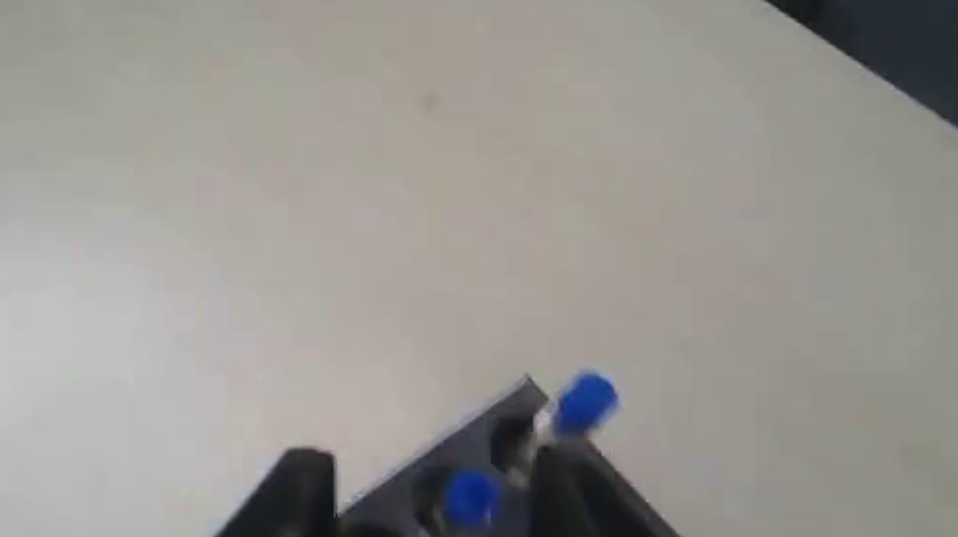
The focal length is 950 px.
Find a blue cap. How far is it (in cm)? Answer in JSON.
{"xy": [584, 406], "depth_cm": 23.4}
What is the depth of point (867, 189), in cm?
44.3
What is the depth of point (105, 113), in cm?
45.0
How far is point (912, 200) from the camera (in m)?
0.440
